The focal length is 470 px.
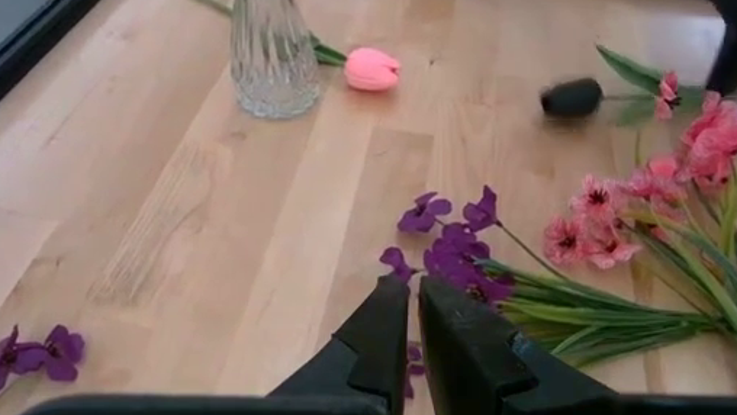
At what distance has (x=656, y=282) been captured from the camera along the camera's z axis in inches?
11.70

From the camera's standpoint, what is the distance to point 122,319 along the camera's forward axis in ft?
0.885

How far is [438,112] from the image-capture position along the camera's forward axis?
38.6 cm

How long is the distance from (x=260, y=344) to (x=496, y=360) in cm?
22.1

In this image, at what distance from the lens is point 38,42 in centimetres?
40.8

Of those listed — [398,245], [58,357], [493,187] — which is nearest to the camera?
[58,357]

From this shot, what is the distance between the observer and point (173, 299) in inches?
10.97

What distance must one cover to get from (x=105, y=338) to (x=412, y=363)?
0.574ft

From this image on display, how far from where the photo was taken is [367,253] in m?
0.303

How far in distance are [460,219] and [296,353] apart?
14.1 cm

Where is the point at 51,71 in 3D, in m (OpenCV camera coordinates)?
(-0.270, -0.115, 0.400)

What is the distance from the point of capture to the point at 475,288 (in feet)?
0.814

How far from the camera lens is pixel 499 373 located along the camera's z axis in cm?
6.2

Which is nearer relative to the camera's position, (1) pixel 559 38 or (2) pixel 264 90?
(2) pixel 264 90

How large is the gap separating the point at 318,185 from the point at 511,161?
0.479 ft

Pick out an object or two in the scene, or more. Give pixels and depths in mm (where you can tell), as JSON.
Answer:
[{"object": "dark bud", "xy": [570, 96], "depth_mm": 363}, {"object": "glass vase", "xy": [274, 45]}]

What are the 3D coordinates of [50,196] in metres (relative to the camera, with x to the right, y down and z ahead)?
(-0.219, -0.007, 0.321)

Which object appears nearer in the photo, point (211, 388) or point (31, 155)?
point (211, 388)
